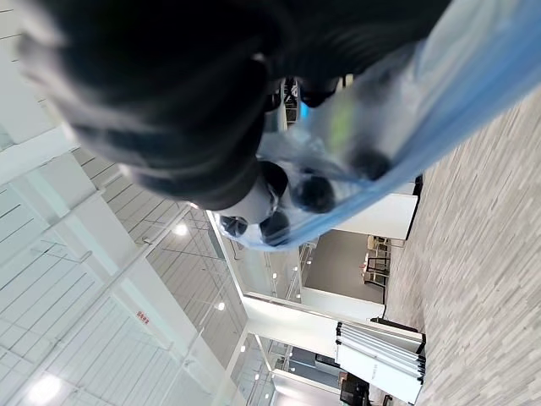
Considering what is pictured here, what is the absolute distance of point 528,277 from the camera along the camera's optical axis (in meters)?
1.190

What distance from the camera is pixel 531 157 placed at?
129.2 centimetres

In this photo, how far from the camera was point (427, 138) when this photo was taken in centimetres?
7.5

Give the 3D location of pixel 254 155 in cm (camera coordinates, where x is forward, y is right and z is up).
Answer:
(6.5, -0.1, 1.5)

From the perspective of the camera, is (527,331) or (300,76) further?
(527,331)

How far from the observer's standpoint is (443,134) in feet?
0.237

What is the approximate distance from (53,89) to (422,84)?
0.250ft

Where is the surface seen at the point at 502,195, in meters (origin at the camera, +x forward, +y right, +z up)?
(1.496, 1.369, 0.110)

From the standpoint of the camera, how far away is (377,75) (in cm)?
7.1

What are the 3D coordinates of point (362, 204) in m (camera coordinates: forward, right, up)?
(0.099, 0.038, 0.004)

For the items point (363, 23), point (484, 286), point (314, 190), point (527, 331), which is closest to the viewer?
point (363, 23)

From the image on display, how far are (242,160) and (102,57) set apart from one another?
3.0 centimetres

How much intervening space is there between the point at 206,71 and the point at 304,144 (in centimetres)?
5.7

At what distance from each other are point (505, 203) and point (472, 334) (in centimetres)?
78.6

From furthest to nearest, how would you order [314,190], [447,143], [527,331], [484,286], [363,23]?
[484,286]
[527,331]
[314,190]
[447,143]
[363,23]

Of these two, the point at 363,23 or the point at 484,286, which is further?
the point at 484,286

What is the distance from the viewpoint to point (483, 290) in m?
1.534

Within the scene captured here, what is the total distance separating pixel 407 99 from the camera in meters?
0.071

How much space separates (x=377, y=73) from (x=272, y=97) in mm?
69

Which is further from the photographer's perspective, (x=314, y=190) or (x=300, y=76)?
(x=314, y=190)

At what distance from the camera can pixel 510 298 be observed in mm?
1286

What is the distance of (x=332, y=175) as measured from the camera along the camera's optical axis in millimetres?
96
